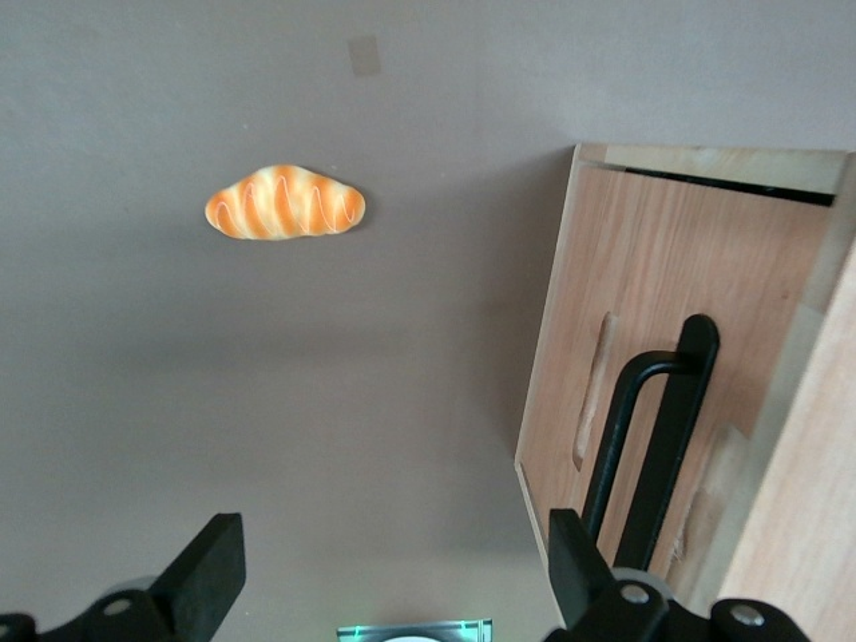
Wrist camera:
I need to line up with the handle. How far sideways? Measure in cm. right 13.7
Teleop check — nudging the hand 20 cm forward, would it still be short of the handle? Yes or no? No.
